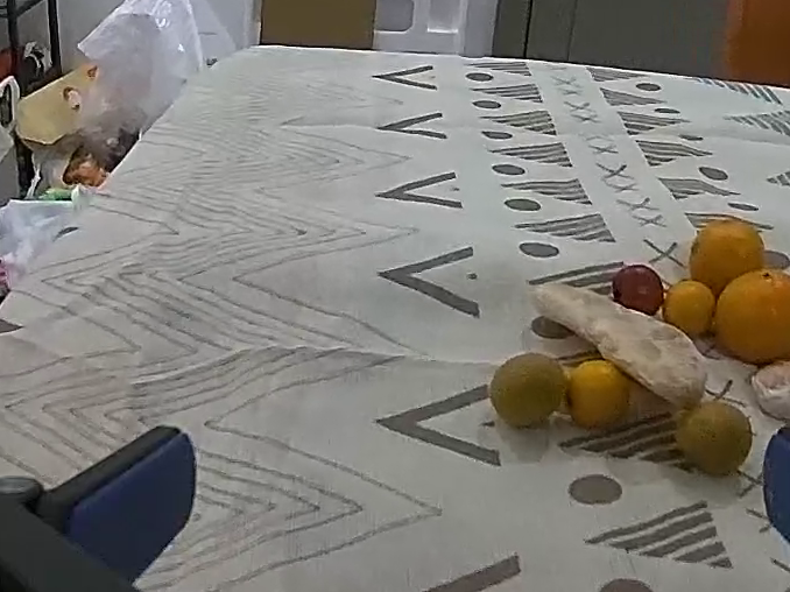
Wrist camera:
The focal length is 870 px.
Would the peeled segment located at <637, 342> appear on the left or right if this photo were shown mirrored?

left

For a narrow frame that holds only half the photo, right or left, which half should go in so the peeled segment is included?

right

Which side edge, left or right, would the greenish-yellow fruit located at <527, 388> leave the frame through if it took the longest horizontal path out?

left

